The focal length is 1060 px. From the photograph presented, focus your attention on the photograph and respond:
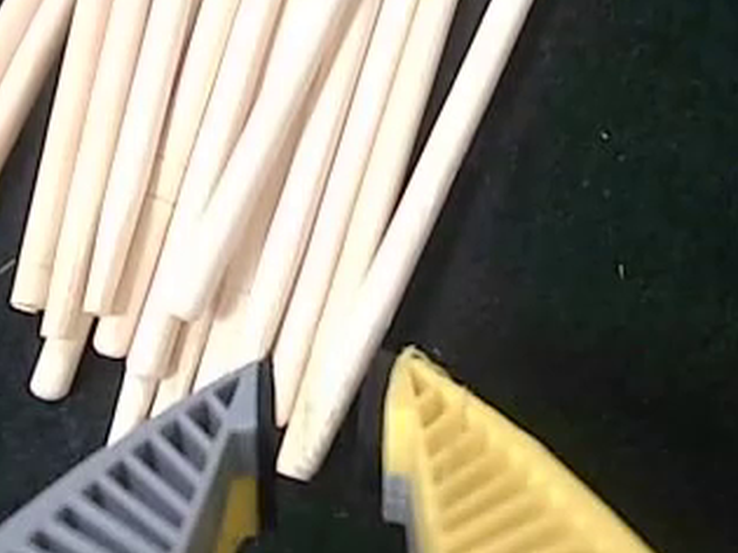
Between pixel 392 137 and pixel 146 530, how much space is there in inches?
2.71

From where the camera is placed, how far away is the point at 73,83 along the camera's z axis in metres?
0.154

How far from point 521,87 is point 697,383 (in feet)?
0.154

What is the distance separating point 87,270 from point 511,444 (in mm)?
72

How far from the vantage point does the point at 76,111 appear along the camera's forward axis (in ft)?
0.503

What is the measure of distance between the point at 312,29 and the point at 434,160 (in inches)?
1.02

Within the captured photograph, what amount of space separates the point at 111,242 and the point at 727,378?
85 millimetres

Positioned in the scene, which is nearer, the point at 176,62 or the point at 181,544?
the point at 181,544

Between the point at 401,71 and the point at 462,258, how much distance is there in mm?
28

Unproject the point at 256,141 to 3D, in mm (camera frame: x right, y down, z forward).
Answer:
(-16, -19, 147)

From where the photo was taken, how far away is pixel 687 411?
0.143 metres

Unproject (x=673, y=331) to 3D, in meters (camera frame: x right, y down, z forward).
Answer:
(0.040, 0.007, 0.144)

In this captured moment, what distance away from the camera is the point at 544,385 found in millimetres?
145

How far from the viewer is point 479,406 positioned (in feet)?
0.371

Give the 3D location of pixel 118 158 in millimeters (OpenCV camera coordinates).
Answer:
(-36, -17, 151)

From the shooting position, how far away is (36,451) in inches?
5.98

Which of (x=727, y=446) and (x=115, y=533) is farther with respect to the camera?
(x=727, y=446)

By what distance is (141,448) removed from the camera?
114 millimetres

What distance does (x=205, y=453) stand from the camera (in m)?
0.113

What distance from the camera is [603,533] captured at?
9.2cm

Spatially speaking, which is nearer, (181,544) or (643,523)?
(181,544)
